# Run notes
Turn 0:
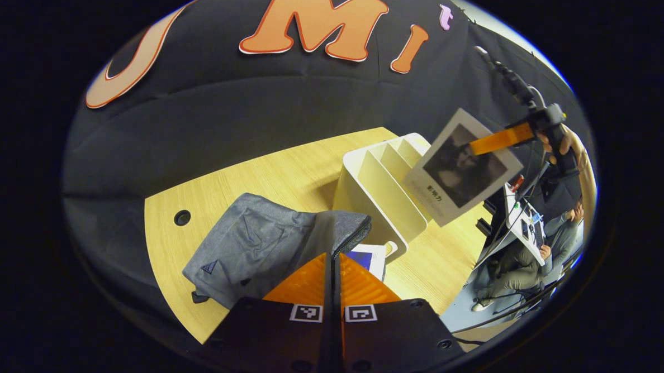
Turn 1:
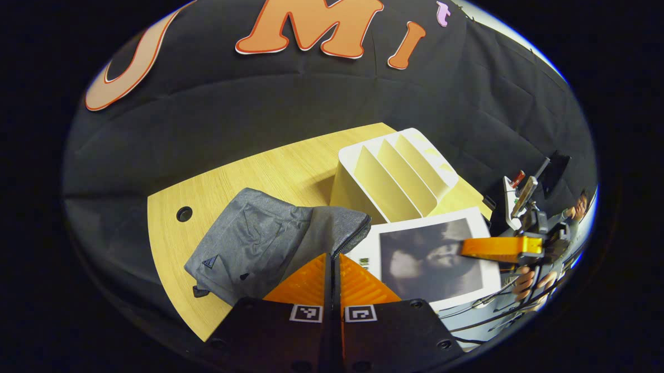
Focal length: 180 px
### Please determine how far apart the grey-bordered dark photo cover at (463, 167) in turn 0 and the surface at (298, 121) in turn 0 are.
19.1 inches

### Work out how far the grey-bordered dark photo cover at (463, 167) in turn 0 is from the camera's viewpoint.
10.5 inches

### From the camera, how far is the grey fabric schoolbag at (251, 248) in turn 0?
13.7 inches

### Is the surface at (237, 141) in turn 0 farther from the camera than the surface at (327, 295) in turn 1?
yes

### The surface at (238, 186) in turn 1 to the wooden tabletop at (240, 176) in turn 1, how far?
1.9 inches

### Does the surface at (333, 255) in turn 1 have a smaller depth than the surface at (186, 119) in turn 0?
yes

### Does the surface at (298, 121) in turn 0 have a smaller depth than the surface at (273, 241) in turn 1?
no

